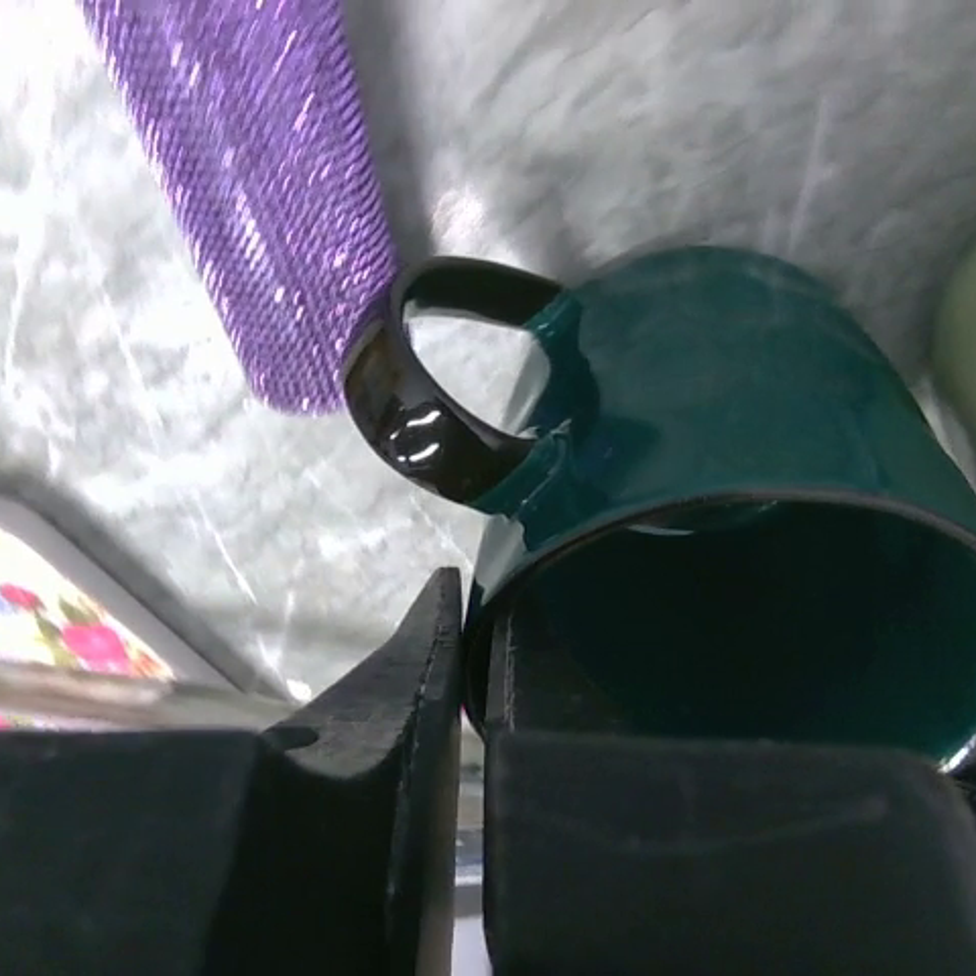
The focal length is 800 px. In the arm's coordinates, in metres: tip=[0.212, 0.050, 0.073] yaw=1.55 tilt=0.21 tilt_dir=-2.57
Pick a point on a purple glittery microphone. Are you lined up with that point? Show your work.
Purple glittery microphone: at (238, 90)
Spot straight below the gripper: (522, 406)
Offset right in the image ≈ -0.041 m
Offset up in the image ≈ 0.078 m
Image right, in the arm's axes = (cos(yaw), sin(yaw)) = (cos(1.55), sin(1.55)) = (0.021, 1.000)
Image up, in the arm's axes = (-sin(yaw), cos(yaw)) = (-1.000, 0.021)
Move = offset right × image right + offset up × image up = -0.041 × (0.021, 1.000) + 0.078 × (-1.000, 0.021) = (-0.079, -0.039) m
New position = tip + move = (0.212, 0.050) + (-0.079, -0.039) = (0.133, 0.011) m
Length of the move = √((-0.079)² + (-0.039)²) = 0.088 m
Lined up (within 0.02 m)? 0.088 ≥ 0.02, so no
